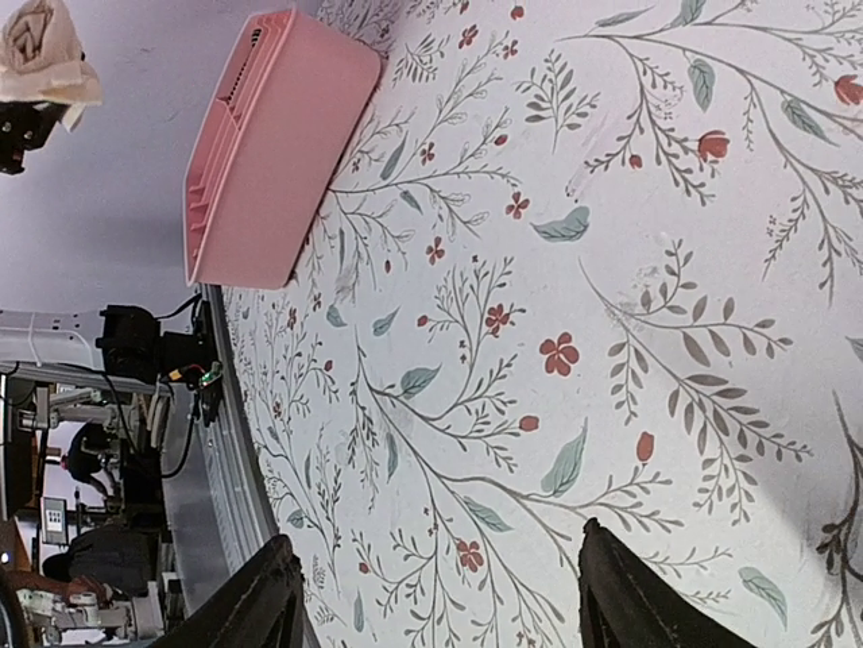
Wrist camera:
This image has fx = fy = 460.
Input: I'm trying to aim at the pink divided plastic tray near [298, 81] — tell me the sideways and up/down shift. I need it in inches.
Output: 3.7 left, 4.6 up
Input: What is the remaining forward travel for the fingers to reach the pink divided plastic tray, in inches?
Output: 10.4
